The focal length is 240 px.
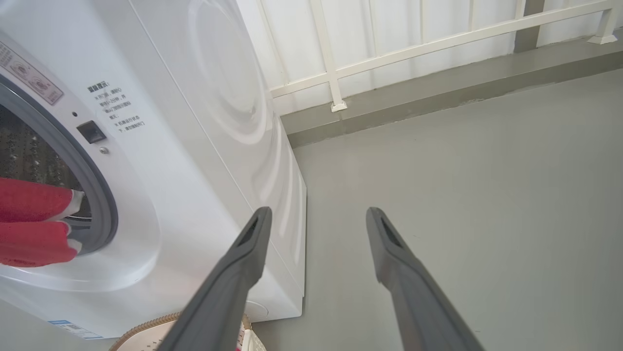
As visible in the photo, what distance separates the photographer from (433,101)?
101.5 cm

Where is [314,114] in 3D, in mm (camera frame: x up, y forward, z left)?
(289, 1138, -18)

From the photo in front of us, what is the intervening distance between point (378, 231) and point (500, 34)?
1.314 m

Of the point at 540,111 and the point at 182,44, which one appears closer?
the point at 182,44

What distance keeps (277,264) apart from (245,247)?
36.1 cm

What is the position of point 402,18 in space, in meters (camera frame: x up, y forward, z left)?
(0.649, 0.975, -0.380)

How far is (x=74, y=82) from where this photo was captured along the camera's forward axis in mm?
205

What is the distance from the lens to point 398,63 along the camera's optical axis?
44.80 inches

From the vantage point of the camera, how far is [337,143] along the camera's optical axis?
3.365 ft

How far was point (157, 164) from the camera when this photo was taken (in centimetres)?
25.6

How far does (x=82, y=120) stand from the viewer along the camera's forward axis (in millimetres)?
244

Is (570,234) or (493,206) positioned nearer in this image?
(570,234)

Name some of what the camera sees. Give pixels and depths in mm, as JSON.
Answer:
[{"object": "white panelled wall", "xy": [389, 25], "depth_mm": 990}, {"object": "grey ledge", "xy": [413, 97], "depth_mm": 1030}]

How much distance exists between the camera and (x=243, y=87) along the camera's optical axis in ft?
1.453

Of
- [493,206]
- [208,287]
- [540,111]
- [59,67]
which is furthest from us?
[540,111]

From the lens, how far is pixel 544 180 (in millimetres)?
580

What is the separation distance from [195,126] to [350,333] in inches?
17.54

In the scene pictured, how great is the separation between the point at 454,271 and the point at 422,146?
0.481m
